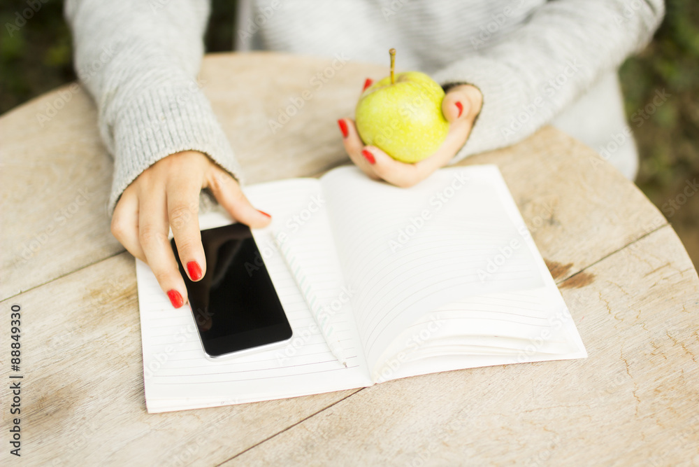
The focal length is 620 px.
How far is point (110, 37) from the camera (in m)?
0.65
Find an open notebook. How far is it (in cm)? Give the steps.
Pixel: (375, 291)
Edge pixels: (144, 340), (539, 256)
Apparent size = √((539 - 144)² + (340 - 256)²) = 404 px
Actual size ≈ 30.8 cm
Depth = focal length · actual size / apparent size = 620 · 30.8 / 404 = 47.3 cm
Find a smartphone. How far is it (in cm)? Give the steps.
Pixel: (235, 296)
Edge pixels: (217, 227), (249, 352)
Apparent size = √((249 - 217)² + (352 - 227)²) = 129 px
Actual size ≈ 10.0 cm
Depth = focal length · actual size / apparent size = 620 · 10.0 / 129 = 48.1 cm
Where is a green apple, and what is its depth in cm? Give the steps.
Pixel: (402, 115)
Edge pixels: (377, 81), (430, 154)
Apparent size = √((430 - 377)² + (154 - 81)²) = 90 px
Actual size ≈ 8.0 cm
Depth = focal length · actual size / apparent size = 620 · 8.0 / 90 = 55.1 cm
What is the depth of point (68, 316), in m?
0.49
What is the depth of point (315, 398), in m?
0.44
